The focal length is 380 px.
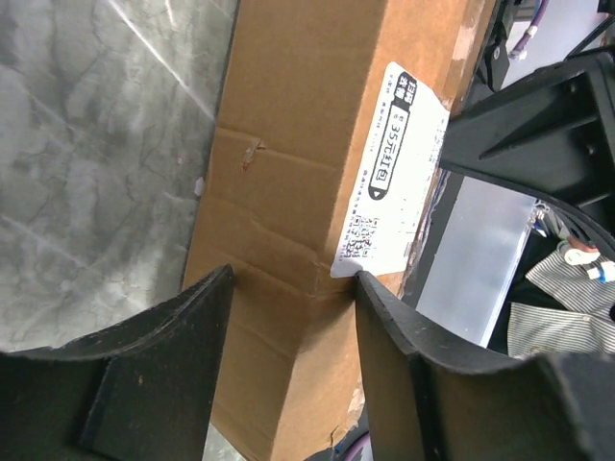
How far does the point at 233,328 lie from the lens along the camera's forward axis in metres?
0.152

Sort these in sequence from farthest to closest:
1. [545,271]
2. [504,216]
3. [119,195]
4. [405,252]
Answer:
[545,271]
[504,216]
[405,252]
[119,195]

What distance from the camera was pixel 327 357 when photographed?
0.148 meters

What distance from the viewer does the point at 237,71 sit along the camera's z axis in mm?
149

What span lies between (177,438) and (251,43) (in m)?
0.135

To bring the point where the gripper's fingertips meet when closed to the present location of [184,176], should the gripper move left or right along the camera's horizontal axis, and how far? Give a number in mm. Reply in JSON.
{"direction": "left", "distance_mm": 46}

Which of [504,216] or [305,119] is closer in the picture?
[305,119]

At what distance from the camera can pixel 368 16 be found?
113 millimetres

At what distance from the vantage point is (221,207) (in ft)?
0.512

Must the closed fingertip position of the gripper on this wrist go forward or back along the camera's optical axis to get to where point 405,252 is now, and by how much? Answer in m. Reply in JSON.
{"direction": "forward", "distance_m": 0.022}

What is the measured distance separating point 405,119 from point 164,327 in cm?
10.7

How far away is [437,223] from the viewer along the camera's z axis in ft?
1.206

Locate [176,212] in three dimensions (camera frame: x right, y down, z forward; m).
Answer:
(-0.057, -0.009, 0.164)

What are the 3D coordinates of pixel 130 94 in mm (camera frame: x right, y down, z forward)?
(-64, -50, 136)

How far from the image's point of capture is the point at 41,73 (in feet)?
0.380

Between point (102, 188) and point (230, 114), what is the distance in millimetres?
57

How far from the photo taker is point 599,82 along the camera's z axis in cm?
15.4

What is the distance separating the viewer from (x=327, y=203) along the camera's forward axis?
124 millimetres

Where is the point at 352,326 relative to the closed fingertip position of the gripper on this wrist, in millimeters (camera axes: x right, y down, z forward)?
(25, 21, 6)

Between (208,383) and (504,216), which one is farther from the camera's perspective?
(504,216)

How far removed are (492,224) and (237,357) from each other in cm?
46.8

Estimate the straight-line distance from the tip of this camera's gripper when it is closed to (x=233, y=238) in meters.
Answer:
0.028

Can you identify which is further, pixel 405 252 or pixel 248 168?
pixel 405 252

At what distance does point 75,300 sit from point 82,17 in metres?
0.099

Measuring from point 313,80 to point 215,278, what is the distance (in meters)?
0.075

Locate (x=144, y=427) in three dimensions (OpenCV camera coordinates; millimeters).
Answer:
(-32, 39, 74)

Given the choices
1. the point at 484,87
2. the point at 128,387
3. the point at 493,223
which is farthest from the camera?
the point at 493,223
